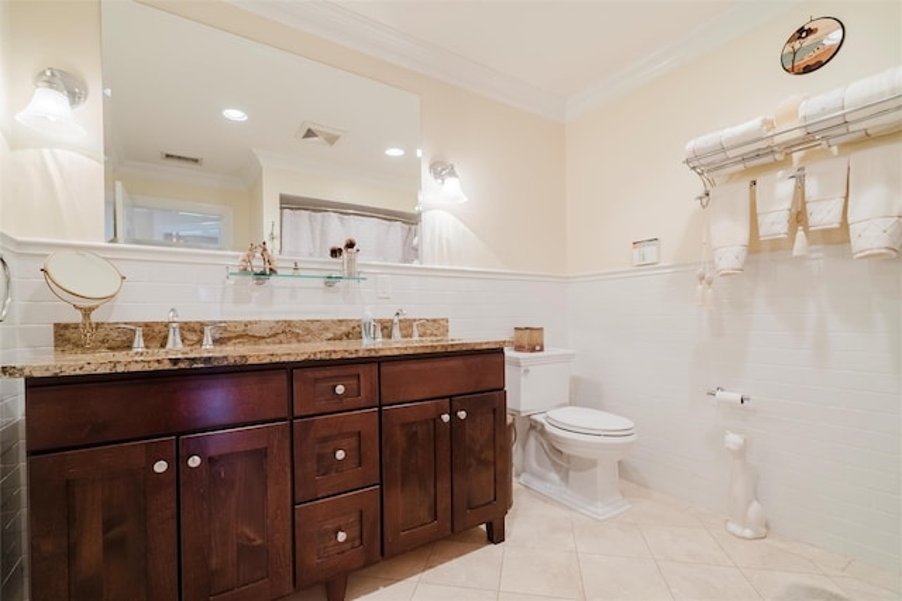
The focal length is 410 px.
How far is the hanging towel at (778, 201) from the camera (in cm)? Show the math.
Opposite edges: (776, 172), (776, 238)
Physical size ≈ 29.4 cm
Size in pixels = 238 − 172 = 66 px
Distance = focal length × physical size ÷ size in pixels = 410 × 29.4 ÷ 66 = 182.6 cm
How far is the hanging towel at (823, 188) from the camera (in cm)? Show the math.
Opposite edges: (825, 159), (825, 229)
Physical size ≈ 28.3 cm
Size in pixels = 229 − 159 = 70 px
Distance = focal length × physical size ÷ size in pixels = 410 × 28.3 ÷ 70 = 165.8 cm
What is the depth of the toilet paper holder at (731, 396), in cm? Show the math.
Opposite edges: (708, 390), (748, 402)
Physical size ≈ 19.9 cm
Size in pixels = √((748 − 708)² + (402 − 390)²) = 42 px
Distance = focal length × physical size ÷ size in pixels = 410 × 19.9 ÷ 42 = 194.3 cm
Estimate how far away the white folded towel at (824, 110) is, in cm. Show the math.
Opposite edges: (799, 120), (844, 104)
Physical size ≈ 18.5 cm
Size in pixels = √((844 − 799)² + (120 − 104)²) = 48 px
Distance = focal length × physical size ÷ size in pixels = 410 × 18.5 ÷ 48 = 158.0 cm
